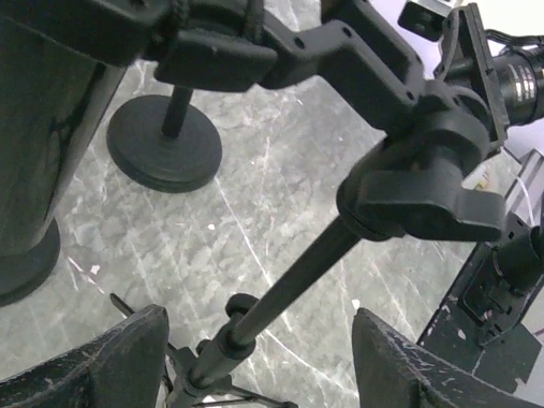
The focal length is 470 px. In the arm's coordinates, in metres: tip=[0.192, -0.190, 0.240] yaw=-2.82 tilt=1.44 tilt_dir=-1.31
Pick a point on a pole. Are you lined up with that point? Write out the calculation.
Pole: pixel (297, 277)
Where the gripper would land if lowered vertically: (258, 315)
Error right in the picture ≈ 0.010 m
Error up in the picture ≈ 0.012 m
Picture right, in the arm's axes = (cos(yaw), sin(yaw)) = (cos(-2.82), sin(-2.82)) = (-0.949, -0.316)
Picture up, in the arm's axes = (-sin(yaw), cos(yaw)) = (0.316, -0.949)
Move = error right × picture right + error up × picture up = 0.010 × (-0.949, -0.316) + 0.012 × (0.316, -0.949) = (-0.006, -0.015) m
Goal = tip + move = (0.192, -0.190) + (-0.006, -0.015) = (0.186, -0.205) m
Distance to move = √((-0.006)² + (-0.015)²) = 0.016 m
Lined up (within 0.02 m)? 0.016 < 0.02, so yes
